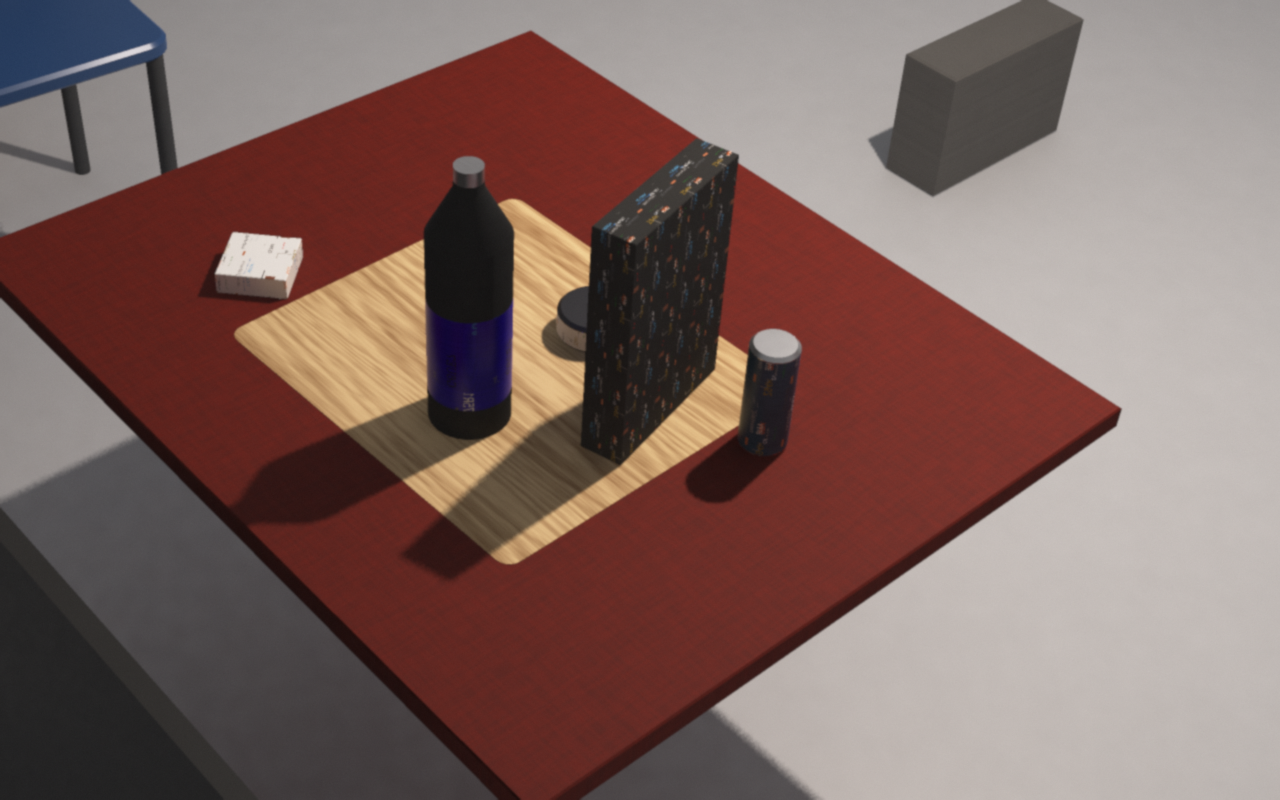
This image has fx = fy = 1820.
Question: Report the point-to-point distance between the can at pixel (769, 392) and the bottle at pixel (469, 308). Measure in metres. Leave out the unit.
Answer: 0.31

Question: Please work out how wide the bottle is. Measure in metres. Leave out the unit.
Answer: 0.09

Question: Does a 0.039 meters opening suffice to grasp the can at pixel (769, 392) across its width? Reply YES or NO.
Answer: NO.

